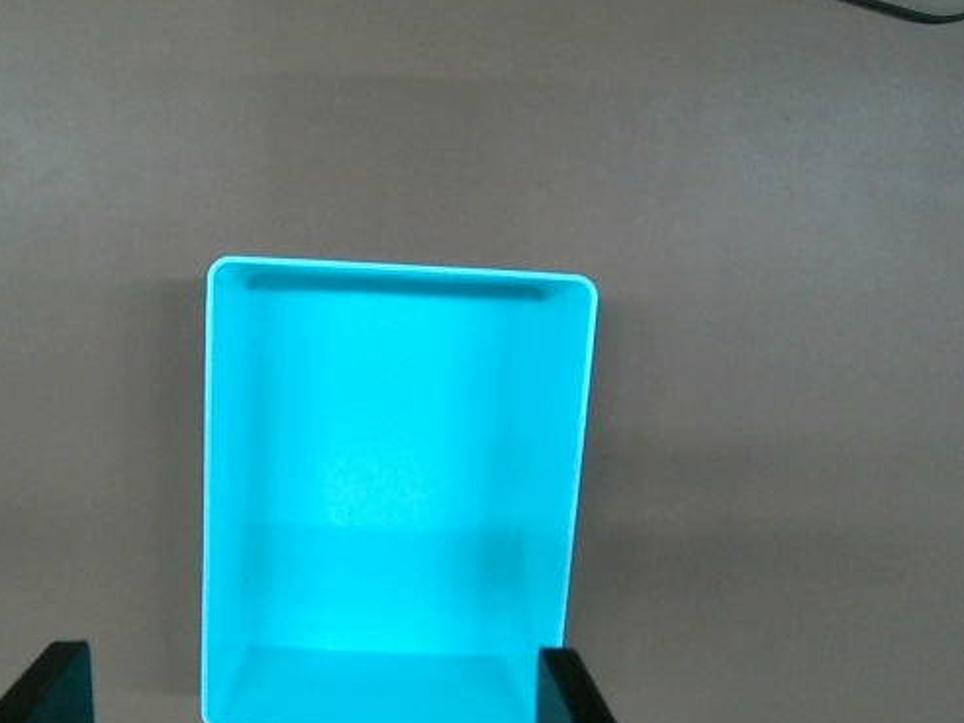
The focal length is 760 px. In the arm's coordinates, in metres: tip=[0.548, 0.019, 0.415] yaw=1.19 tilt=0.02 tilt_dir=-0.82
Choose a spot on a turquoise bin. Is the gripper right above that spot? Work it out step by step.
Turquoise bin: pixel (394, 408)
Going straight down, the gripper lands at: (355, 399)
Offset right in the picture ~ 0.027 m
Offset up in the picture ~ -0.006 m
Picture right, in the arm's axes = (cos(yaw), sin(yaw)) = (cos(1.19), sin(1.19)) = (0.372, 0.928)
Picture up, in the arm's axes = (-sin(yaw), cos(yaw)) = (-0.928, 0.372)
Move = offset right * picture right + offset up * picture up = 0.027 * (0.372, 0.928) + (-0.006) * (-0.928, 0.372) = (0.016, 0.023) m
Target = tip + move = (0.548, 0.019) + (0.016, 0.023) = (0.564, 0.042) m
Distance to move = sqrt(0.016**2 + 0.023**2) = 0.028 m
Lined up (within 0.02 m)? 0.028 >= 0.02, so no
